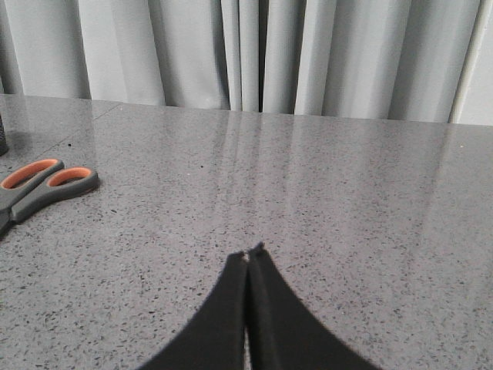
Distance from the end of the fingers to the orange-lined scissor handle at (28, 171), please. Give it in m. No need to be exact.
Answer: 0.33 m away.
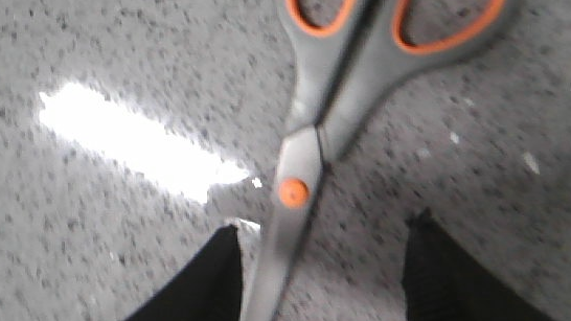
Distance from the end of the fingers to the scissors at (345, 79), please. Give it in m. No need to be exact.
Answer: 0.08 m away.
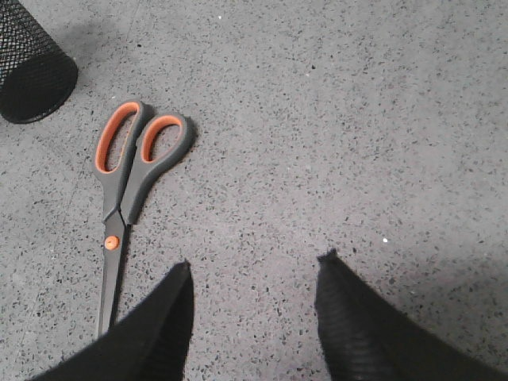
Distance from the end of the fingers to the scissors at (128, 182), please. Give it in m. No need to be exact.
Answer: 0.20 m away.
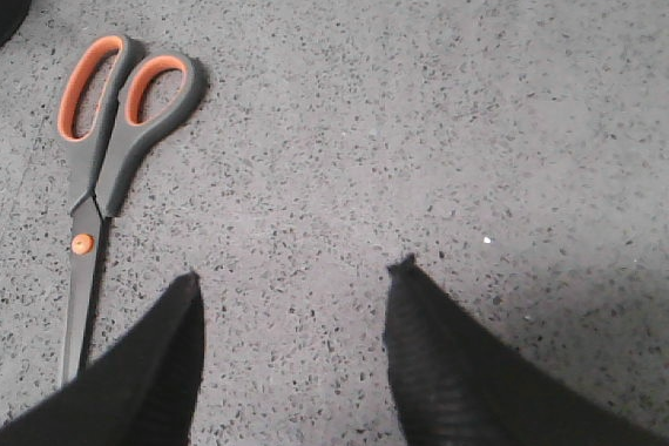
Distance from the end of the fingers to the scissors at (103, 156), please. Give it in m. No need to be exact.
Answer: 0.20 m away.
